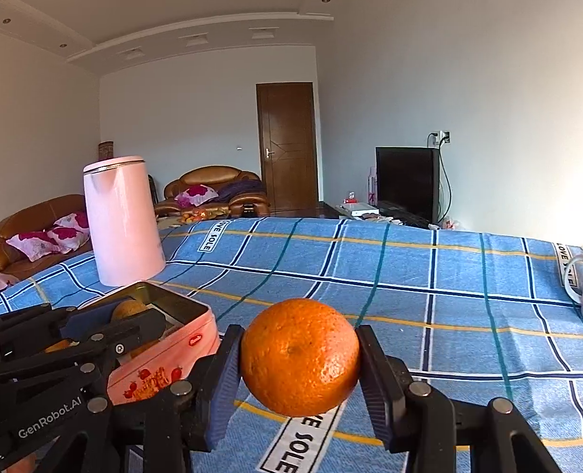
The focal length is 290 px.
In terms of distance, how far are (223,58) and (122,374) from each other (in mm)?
4689

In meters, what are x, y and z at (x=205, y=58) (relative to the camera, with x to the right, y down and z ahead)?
(-1.316, -2.755, 3.734)

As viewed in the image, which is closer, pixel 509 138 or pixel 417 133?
pixel 509 138

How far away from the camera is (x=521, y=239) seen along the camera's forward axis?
0.349 meters

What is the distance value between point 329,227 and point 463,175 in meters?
1.325

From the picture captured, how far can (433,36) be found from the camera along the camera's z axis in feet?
4.389

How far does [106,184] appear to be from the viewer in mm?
392

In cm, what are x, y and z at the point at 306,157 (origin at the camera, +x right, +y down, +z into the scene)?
(23.4, -124.7, 447.2)

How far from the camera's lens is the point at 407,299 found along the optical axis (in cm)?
33.5

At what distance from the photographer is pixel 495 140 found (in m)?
1.099

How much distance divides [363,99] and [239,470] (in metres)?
2.998

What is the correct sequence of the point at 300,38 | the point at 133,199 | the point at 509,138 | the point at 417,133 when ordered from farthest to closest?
the point at 300,38 → the point at 417,133 → the point at 509,138 → the point at 133,199

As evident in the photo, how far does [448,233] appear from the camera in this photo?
0.398 m

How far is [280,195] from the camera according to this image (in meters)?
4.538

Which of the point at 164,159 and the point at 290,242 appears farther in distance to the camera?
the point at 164,159

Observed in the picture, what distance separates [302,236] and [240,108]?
4148 millimetres

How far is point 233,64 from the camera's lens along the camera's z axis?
12.585 feet

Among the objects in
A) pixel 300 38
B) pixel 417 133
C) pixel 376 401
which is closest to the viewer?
pixel 376 401

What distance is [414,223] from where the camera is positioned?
5.150 feet

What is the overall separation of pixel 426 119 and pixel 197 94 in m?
3.454

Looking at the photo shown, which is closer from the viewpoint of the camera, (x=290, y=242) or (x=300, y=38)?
(x=290, y=242)

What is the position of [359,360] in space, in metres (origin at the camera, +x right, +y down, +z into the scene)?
(0.024, 0.043, 0.093)

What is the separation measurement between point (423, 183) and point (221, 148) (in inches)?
130.51
